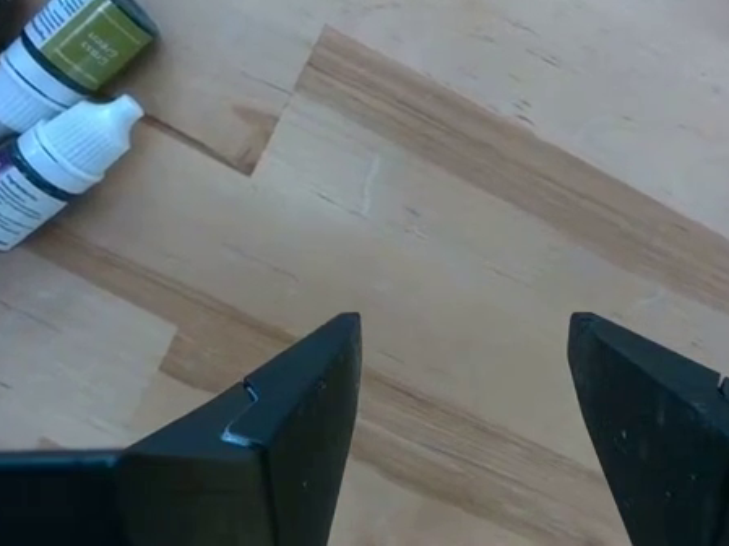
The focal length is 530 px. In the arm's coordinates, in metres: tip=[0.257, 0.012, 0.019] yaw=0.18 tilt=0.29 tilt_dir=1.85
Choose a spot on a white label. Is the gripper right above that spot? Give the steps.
White label: pixel (10, 207)
Spot straight below the gripper: (472, 315)
Error right in the picture ≈ -0.106 m
Error up in the picture ≈ 0.027 m
Picture right, in the arm's axes = (cos(yaw), sin(yaw)) = (cos(0.18), sin(0.18)) = (0.984, 0.179)
Picture up, in the arm's axes = (-sin(yaw), cos(yaw)) = (-0.179, 0.984)
Move = error right × picture right + error up × picture up = -0.106 × (0.984, 0.179) + 0.027 × (-0.179, 0.984) = (-0.109, 0.008) m
Target = tip + move = (0.257, 0.012) + (-0.109, 0.008) = (0.148, 0.020) m
Length of the move = √((-0.109)² + 0.008²) = 0.109 m
Lined up (within 0.02 m)? 0.109 ≥ 0.02, so no
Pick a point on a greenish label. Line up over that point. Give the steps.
Greenish label: pixel (93, 47)
Spot straight below the gripper: (472, 315)
Error right in the picture ≈ -0.087 m
Error up in the picture ≈ 0.064 m
Picture right, in the arm's axes = (cos(yaw), sin(yaw)) = (cos(0.18), sin(0.18)) = (0.984, 0.179)
Picture up, in the arm's axes = (-sin(yaw), cos(yaw)) = (-0.179, 0.984)
Move = error right × picture right + error up × picture up = -0.087 × (0.984, 0.179) + 0.064 × (-0.179, 0.984) = (-0.097, 0.047) m
Target = tip + move = (0.257, 0.012) + (-0.097, 0.047) = (0.160, 0.059) m
Length of the move = √((-0.097)² + 0.047²) = 0.108 m
Lined up to begin with (within 0.02 m)? 0.108 ≥ 0.02, so no
